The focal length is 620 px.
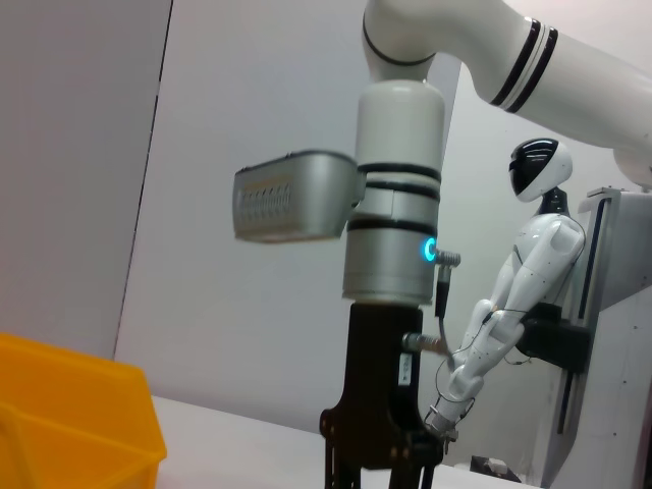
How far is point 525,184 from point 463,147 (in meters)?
0.562

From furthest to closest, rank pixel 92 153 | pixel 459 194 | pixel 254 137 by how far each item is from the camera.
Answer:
pixel 459 194, pixel 254 137, pixel 92 153

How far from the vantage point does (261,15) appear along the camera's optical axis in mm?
840

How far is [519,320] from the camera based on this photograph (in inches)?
72.38

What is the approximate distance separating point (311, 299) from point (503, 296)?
139.5 cm

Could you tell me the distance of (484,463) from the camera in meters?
2.080

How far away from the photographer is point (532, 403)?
247.0cm

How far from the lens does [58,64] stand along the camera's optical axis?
0.646 meters

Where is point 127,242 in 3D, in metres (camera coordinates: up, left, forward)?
(0.006, 0.263, 0.857)

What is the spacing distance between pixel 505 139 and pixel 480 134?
9.9 cm

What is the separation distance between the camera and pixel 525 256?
191.7 centimetres

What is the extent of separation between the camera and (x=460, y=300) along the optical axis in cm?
255.9

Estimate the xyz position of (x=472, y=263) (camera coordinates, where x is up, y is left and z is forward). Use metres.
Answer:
(-0.067, -0.626, 2.549)

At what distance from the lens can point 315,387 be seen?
0.838 m

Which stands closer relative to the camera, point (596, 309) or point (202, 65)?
point (202, 65)

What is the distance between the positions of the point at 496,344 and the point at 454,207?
0.852 m

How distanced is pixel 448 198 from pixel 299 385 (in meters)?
1.844

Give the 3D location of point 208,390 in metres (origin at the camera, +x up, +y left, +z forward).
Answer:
(-0.198, 0.152, 0.855)

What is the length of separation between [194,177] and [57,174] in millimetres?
211

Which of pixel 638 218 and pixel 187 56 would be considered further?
pixel 638 218

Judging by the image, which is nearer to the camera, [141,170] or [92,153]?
[92,153]

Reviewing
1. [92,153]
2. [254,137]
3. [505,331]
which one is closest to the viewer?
[92,153]

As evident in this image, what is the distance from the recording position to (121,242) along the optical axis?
2.765 ft
